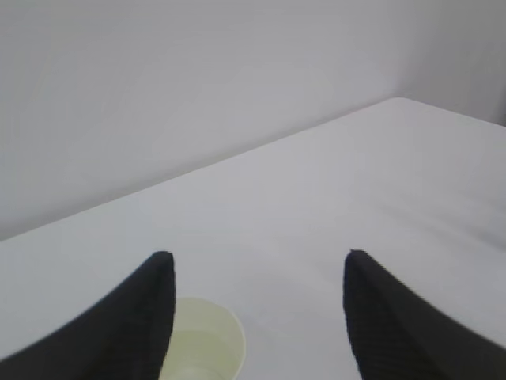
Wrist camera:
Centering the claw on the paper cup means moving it 4 cm to the left and 14 cm down.
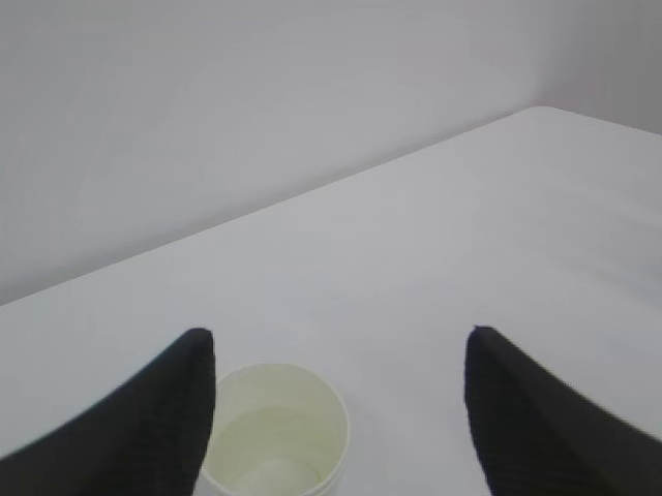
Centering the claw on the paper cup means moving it 3 cm to the left and 14 cm down.
